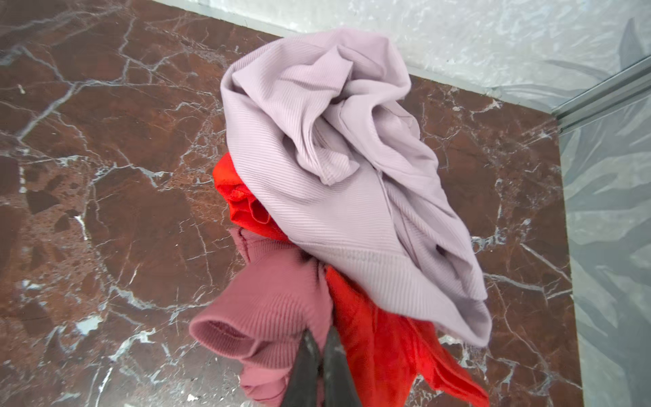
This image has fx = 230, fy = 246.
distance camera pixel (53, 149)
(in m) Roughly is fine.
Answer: 0.25 m.
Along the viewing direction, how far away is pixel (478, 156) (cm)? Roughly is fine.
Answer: Approximately 33 cm.
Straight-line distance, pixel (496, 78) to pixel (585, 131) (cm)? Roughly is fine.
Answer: Close to 17 cm.
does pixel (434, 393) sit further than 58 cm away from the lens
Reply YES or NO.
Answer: NO
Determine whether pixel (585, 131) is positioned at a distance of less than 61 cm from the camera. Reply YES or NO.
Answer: YES
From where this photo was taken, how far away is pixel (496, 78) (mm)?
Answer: Close to 370 mm.
